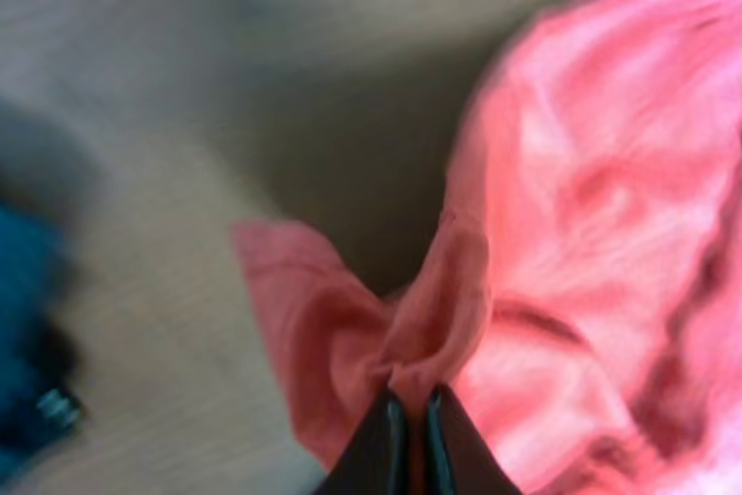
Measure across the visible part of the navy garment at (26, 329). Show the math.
True size ≈ 10.9 cm
Edges: (26, 217), (26, 461)
Size in pixels = 461 - 217 = 244 px
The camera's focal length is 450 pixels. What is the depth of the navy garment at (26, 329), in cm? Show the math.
Distance = focal length · true size / size in pixels = 450 · 10.9 / 244 = 20.1 cm
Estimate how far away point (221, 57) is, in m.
0.258
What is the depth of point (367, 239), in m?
0.262
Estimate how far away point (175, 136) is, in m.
0.256
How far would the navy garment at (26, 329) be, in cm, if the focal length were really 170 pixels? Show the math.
Distance = focal length · true size / size in pixels = 170 · 10.9 / 244 = 7.6 cm
